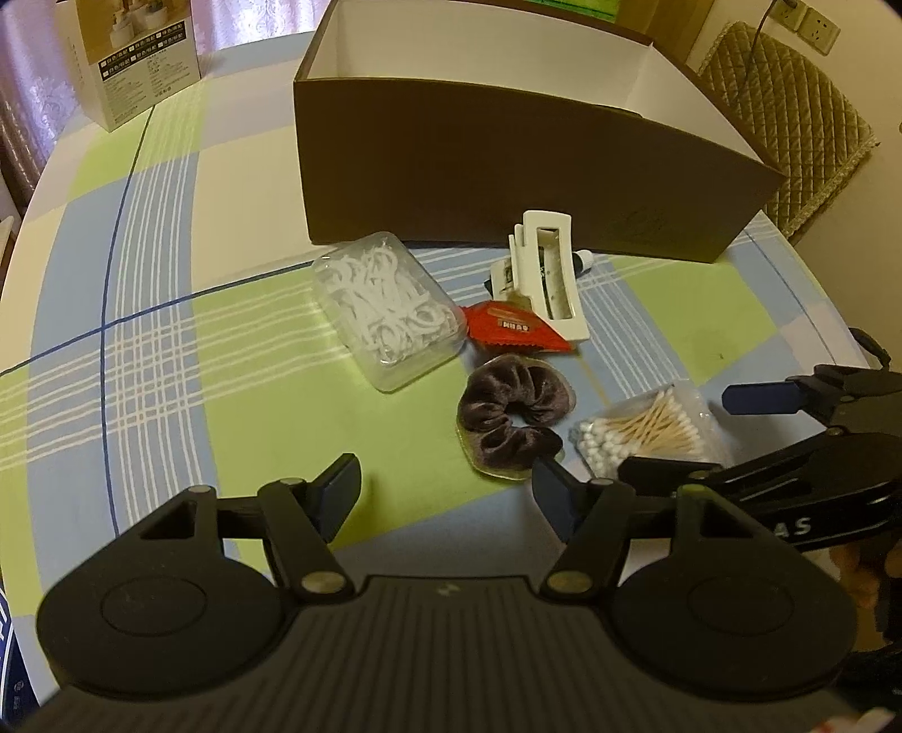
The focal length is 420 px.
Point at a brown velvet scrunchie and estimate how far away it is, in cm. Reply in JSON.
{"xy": [514, 383], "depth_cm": 19.5}
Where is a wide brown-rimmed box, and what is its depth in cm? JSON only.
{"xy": [443, 118], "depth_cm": 18.8}
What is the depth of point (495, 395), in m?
0.192
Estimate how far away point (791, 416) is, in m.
0.257
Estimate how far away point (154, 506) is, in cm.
17.5
